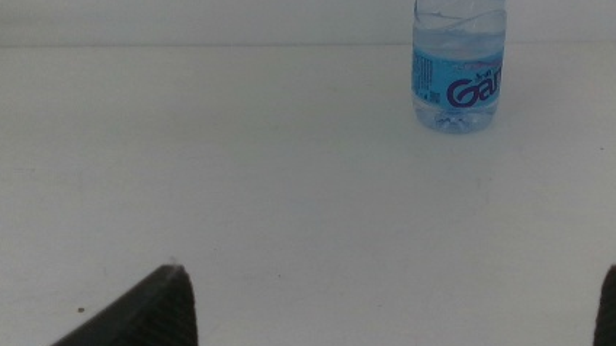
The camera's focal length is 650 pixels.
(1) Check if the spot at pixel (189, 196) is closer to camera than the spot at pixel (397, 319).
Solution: No.
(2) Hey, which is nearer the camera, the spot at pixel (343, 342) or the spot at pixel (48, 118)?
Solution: The spot at pixel (343, 342).
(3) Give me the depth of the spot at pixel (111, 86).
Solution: 57.0 cm.
